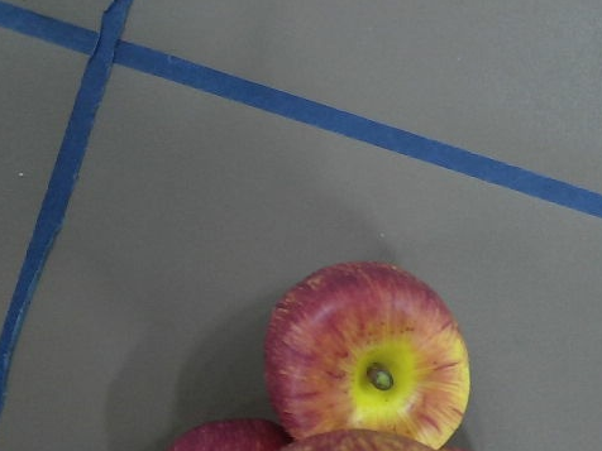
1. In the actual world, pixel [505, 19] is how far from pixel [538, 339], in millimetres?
138
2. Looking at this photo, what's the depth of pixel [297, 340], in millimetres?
185
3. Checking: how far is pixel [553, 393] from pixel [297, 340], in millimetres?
132
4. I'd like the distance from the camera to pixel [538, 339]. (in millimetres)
249
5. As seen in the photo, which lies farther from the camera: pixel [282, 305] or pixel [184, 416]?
pixel [184, 416]
